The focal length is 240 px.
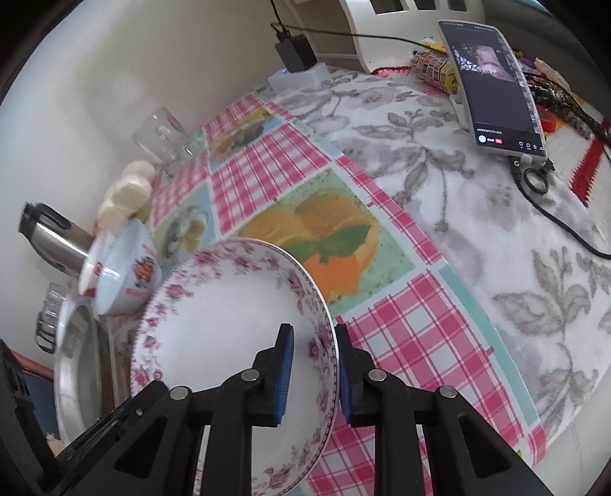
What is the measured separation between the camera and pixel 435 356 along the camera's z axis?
0.105 metres

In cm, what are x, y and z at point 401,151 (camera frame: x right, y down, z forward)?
(7.9, -10.0, 17.2)

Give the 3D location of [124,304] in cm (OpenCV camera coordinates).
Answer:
(-17.9, 3.4, 17.3)

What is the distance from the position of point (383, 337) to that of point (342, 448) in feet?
0.228

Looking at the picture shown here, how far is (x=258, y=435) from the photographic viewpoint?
124 mm

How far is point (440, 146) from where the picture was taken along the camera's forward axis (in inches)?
6.23

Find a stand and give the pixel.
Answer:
[463,113]

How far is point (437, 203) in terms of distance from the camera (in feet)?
0.463

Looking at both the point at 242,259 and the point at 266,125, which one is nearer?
the point at 242,259

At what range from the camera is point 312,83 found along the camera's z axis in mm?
301

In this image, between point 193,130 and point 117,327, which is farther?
point 193,130

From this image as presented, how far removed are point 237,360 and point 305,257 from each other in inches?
3.49

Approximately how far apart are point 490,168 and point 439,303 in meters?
0.123

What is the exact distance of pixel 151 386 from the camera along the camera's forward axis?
0.137 meters

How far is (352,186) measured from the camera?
0.175 m

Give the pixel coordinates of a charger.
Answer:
(294, 50)

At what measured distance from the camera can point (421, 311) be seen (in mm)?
118

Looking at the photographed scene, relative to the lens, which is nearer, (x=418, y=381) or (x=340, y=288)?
(x=418, y=381)

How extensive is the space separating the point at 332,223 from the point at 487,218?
11.3cm
